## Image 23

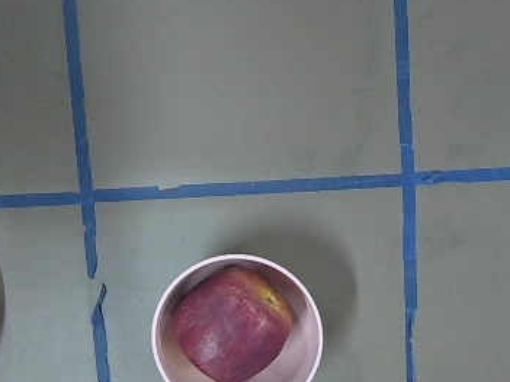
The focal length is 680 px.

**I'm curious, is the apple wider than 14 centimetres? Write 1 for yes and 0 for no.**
0

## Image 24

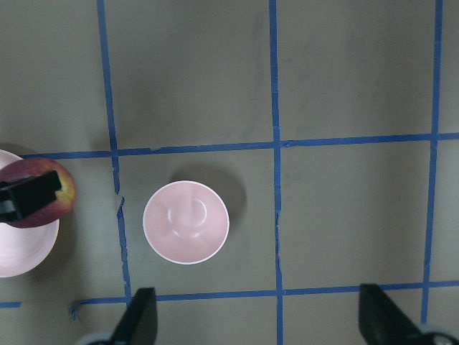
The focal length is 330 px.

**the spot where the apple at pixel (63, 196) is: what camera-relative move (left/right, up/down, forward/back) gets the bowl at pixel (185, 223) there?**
left: 14.7 centimetres, then up: 4.8 centimetres, then back: 8.0 centimetres

